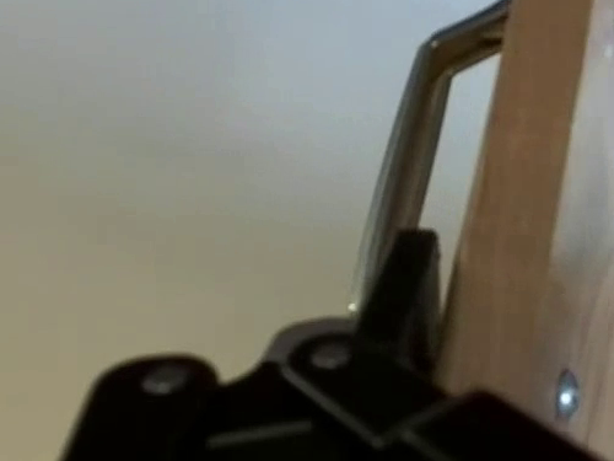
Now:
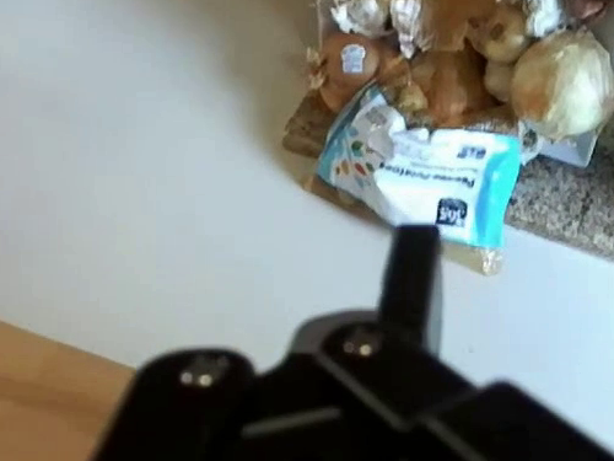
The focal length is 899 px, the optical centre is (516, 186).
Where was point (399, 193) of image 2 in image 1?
out of view
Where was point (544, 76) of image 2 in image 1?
out of view
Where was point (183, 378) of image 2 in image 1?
on the gripper
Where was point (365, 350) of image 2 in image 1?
on the gripper
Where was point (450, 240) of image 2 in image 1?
out of view
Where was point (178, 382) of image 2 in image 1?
on the gripper
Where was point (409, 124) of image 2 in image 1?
out of view
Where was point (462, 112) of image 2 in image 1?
out of view
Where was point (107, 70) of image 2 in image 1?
out of view
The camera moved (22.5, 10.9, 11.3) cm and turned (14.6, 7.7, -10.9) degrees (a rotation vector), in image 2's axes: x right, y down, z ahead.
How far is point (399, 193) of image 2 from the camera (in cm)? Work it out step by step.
In image 1: out of view, so can't triangulate
Estimated depth ≈ 77.3 cm
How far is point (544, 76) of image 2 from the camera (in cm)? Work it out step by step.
In image 1: out of view, so can't triangulate
Estimated depth ≈ 74.9 cm
